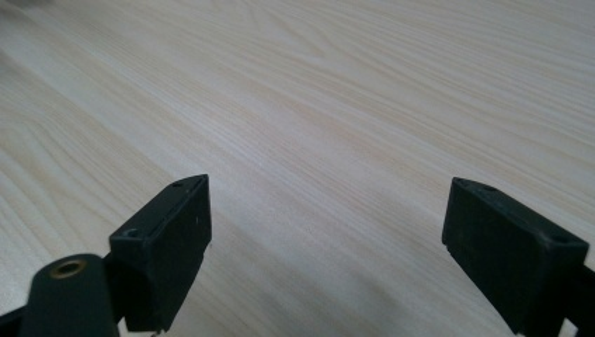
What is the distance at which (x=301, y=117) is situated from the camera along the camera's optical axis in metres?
0.177

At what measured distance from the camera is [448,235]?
92 millimetres

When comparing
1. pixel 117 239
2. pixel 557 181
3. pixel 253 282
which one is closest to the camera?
pixel 117 239

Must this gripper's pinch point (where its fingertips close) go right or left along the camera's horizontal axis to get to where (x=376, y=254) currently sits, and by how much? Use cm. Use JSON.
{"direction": "right", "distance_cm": 2.6}

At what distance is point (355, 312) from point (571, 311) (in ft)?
0.231

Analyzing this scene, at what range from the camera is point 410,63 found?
21.6cm

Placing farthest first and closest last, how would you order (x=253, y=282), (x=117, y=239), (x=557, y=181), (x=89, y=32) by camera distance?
1. (x=89, y=32)
2. (x=557, y=181)
3. (x=253, y=282)
4. (x=117, y=239)

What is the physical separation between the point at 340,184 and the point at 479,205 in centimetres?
7.7

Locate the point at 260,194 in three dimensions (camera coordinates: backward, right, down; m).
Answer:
(-0.146, -0.017, 0.013)

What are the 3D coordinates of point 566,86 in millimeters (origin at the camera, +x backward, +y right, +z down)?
(-212, 189, -57)

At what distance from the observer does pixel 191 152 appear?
15.7 cm

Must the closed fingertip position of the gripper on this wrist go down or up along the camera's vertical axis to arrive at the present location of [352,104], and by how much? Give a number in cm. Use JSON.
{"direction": "up", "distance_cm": 4.5}

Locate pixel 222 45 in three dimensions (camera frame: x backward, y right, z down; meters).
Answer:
(-0.213, -0.052, -0.086)

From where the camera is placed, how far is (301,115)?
178mm

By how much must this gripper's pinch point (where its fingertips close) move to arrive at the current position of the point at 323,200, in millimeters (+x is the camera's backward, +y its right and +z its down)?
(-34, 4, 9)

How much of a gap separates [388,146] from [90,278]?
147 mm

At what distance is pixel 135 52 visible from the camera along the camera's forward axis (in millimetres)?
202

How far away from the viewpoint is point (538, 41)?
0.245 m

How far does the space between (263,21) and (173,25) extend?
0.218 feet

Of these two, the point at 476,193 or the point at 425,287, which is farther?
the point at 425,287

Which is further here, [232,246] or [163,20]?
[163,20]

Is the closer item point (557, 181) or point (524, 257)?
point (524, 257)

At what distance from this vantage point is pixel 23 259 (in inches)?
4.78

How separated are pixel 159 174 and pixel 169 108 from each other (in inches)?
1.81

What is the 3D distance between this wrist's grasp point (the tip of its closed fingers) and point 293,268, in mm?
39

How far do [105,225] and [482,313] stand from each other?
160 mm

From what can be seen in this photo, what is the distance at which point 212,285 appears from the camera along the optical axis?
0.120 meters
